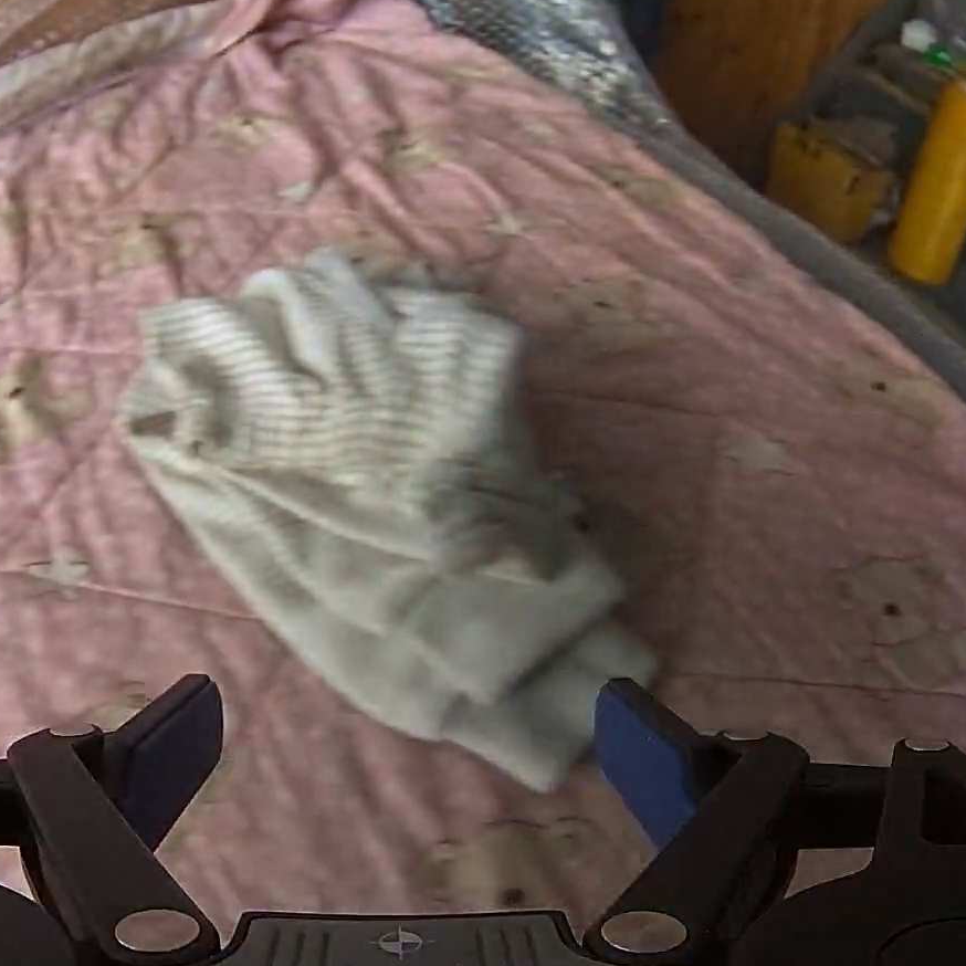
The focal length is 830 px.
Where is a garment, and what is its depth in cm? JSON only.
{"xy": [371, 495], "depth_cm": 27.7}
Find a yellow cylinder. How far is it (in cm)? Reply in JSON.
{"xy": [946, 180], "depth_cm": 88.3}
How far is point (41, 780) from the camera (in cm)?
7.8
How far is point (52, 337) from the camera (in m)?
0.367
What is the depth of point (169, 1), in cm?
56.2
